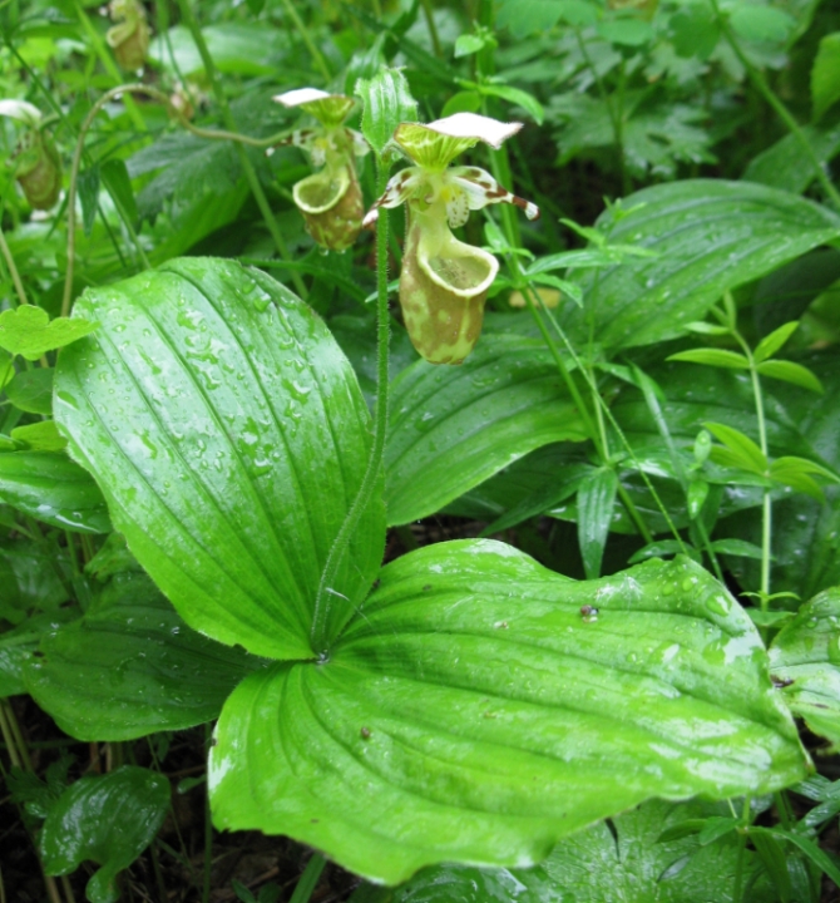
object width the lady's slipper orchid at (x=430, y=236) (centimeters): 4.2
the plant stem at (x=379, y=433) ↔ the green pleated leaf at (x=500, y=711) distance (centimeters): 7.4
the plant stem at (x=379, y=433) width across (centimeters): 0.2
